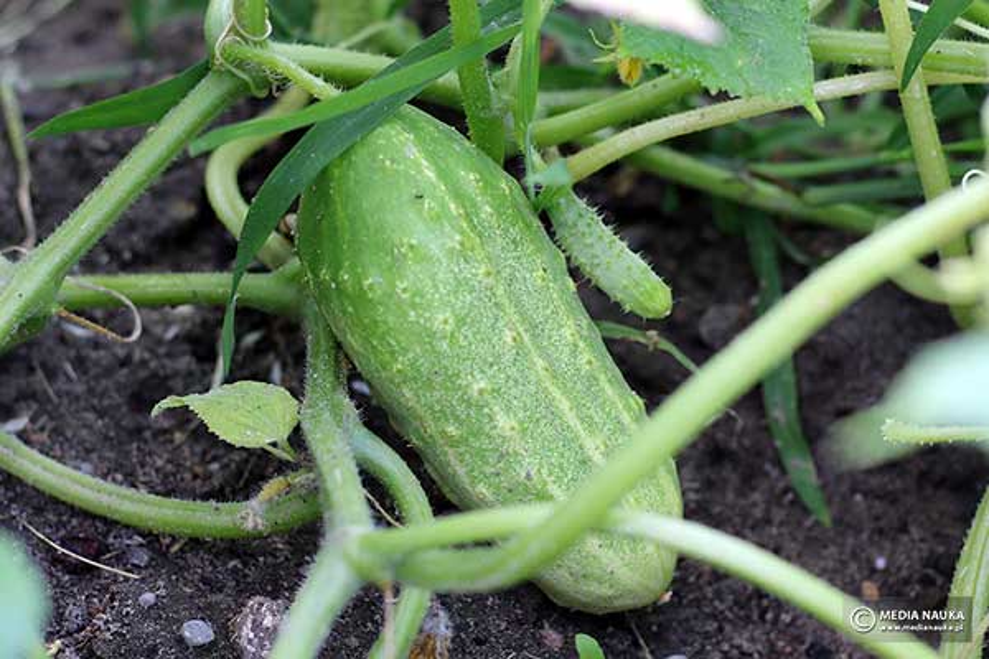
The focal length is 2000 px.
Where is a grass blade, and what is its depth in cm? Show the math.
Location: (358, 96)
Edge pixels: (190, 152), (516, 30)
Size in the image = √((516 − 190)² + (152 − 30)²) = 348 px
Actual size ≈ 7.4 cm
Depth = focal length × actual size ÷ size in the image = 2000 × 7.4 ÷ 348 = 42.5 cm
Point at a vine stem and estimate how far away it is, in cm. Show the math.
Location: (661, 534)
Edge pixels: (360, 539), (933, 653)
Size in the image = √((933 − 360)² + (653 − 539)²) = 584 px
Actual size ≈ 10.4 cm
Depth = focal length × actual size ÷ size in the image = 2000 × 10.4 ÷ 584 = 35.6 cm
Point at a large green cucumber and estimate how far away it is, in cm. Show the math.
Location: (477, 340)
Edge pixels: (353, 147), (645, 602)
Size in the image = √((645 − 353)² + (602 − 147)²) = 541 px
Actual size ≈ 12.0 cm
Depth = focal length × actual size ÷ size in the image = 2000 × 12.0 ÷ 541 = 44.4 cm
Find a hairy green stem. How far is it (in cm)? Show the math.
Location: (726, 117)
Edge pixels: (567, 160), (966, 78)
Size in the image = √((966 − 567)² + (160 − 78)²) = 407 px
Actual size ≈ 9.6 cm
Depth = focal length × actual size ÷ size in the image = 2000 × 9.6 ÷ 407 = 47.2 cm
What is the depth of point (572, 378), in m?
0.454
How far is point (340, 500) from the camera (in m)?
0.402
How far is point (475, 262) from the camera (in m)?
0.443
